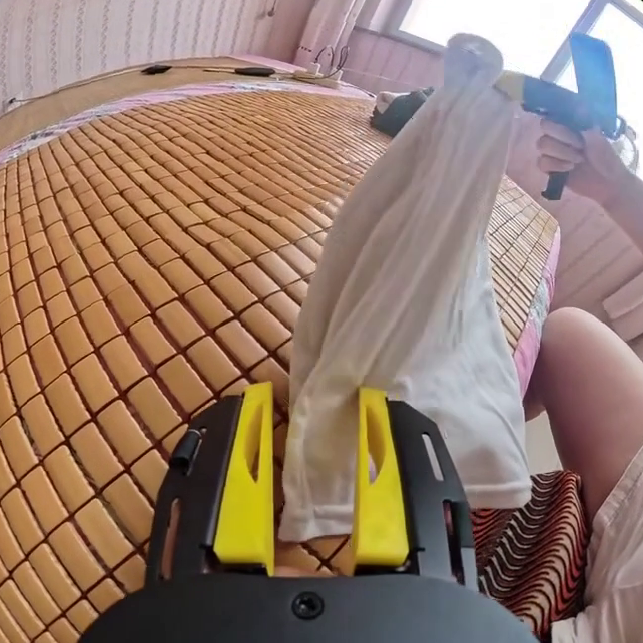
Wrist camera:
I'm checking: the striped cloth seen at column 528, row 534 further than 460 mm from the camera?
No
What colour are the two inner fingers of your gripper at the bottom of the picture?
The two inner fingers are yellow.
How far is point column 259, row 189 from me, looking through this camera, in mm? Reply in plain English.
It's about 302 mm away.
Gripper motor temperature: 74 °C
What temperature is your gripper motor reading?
My gripper motor is reading 74 °C.
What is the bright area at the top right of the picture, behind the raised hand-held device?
A window
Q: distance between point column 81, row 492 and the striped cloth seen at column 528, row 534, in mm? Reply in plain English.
~386 mm
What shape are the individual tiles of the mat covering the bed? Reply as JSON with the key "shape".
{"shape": "rectangular"}
